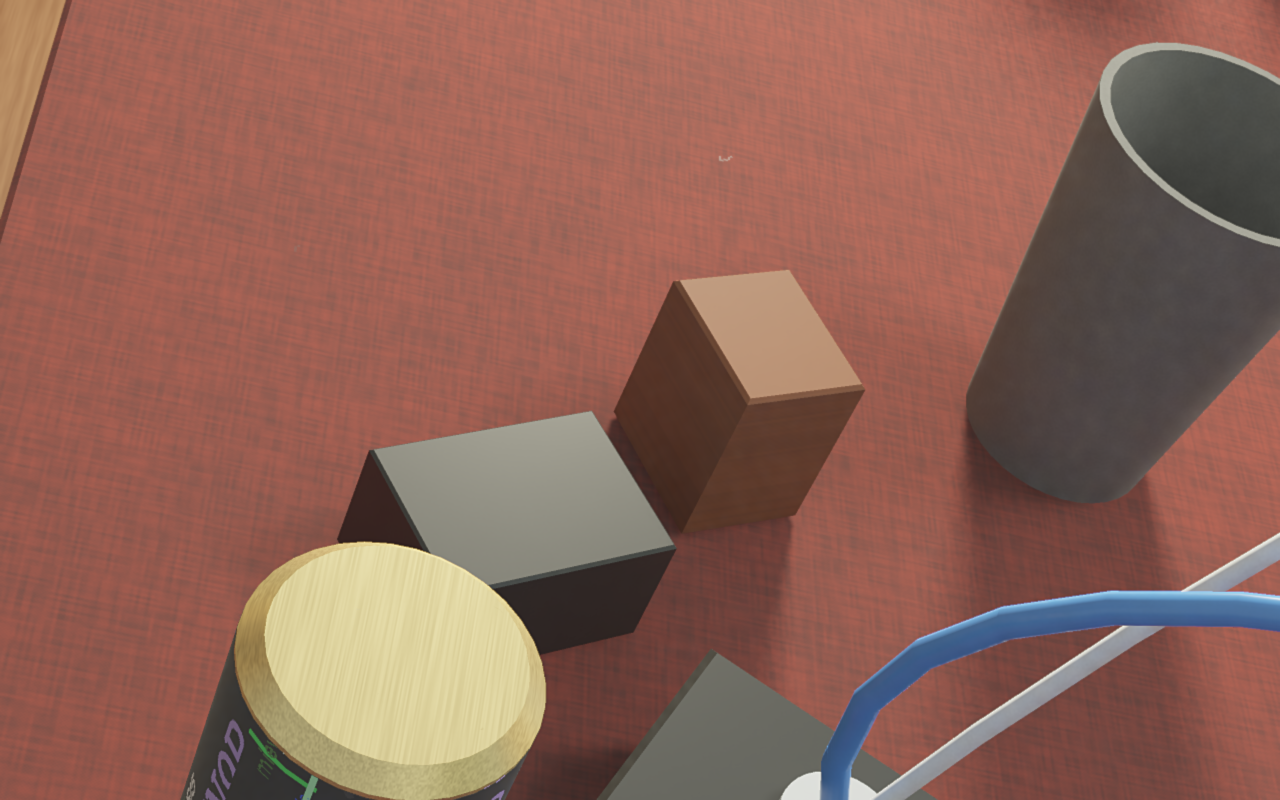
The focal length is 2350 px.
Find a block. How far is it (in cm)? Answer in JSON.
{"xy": [736, 399], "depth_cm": 58.8}
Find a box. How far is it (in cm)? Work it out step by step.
Position in the image: (524, 522)
Edges: (405, 444), (657, 584)
Apparent size = √((657 - 405)² + (584 - 444)²) = 288 px
True size ≈ 7.0 cm
Distance from the camera = focal length · true size / apparent size = 2350 · 7.0 / 288 = 57.1 cm
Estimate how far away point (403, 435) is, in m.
0.611
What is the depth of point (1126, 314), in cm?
62.3
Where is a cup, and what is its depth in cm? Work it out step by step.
Position in the image: (1138, 275)
Edges: (1063, 499), (1249, 64)
Apparent size = √((1249 - 1063)² + (499 - 64)²) = 473 px
True size ≈ 13.3 cm
Distance from the camera = focal length · true size / apparent size = 2350 · 13.3 / 473 = 66.1 cm
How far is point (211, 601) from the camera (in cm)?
55.4
